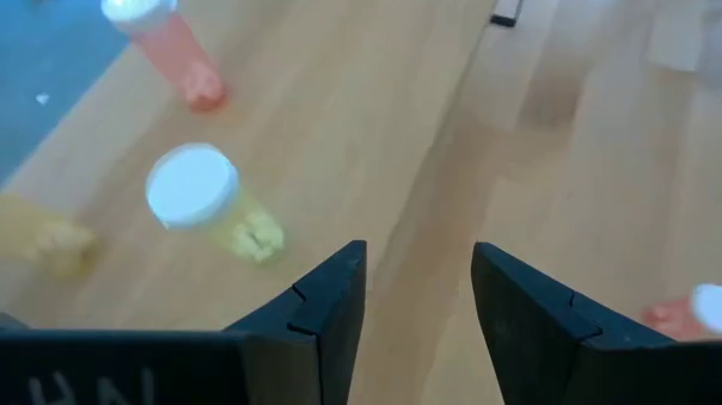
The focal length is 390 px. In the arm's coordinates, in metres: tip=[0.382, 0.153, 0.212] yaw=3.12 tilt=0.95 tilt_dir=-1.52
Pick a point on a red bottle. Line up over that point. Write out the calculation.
Red bottle: at (161, 35)
Going straight down, the gripper lands at: (429, 381)
Error right in the picture ≈ -0.110 m
Error up in the picture ≈ 0.110 m
Picture right, in the arm's axes = (cos(yaw), sin(yaw)) = (cos(3.12), sin(3.12)) = (-1.000, 0.022)
Picture up, in the arm's axes = (-sin(yaw), cos(yaw)) = (-0.022, -1.000)
Move = error right × picture right + error up × picture up = -0.110 × (-1.000, 0.022) + 0.110 × (-0.022, -1.000) = (0.108, -0.112) m
New position = tip + move = (0.382, 0.153) + (0.108, -0.112) = (0.490, 0.041) m
Distance to move = √(0.108² + (-0.112)²) = 0.156 m
Lined up already (within 0.02 m)? 0.156 ≥ 0.02, so no
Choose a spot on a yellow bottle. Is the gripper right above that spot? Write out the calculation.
Yellow bottle: at (205, 202)
Going straight down, the gripper lands at: (429, 381)
Error right in the picture ≈ -0.068 m
Error up in the picture ≈ 0.022 m
Picture right, in the arm's axes = (cos(yaw), sin(yaw)) = (cos(3.12), sin(3.12)) = (-1.000, 0.022)
Picture up, in the arm's axes = (-sin(yaw), cos(yaw)) = (-0.022, -1.000)
Move = error right × picture right + error up × picture up = -0.068 × (-1.000, 0.022) + 0.022 × (-0.022, -1.000) = (0.068, -0.023) m
New position = tip + move = (0.382, 0.153) + (0.068, -0.023) = (0.450, 0.130) m
Distance to move = √(0.068² + (-0.023)²) = 0.072 m
Lined up (within 0.02 m)? 0.072 ≥ 0.02, so no
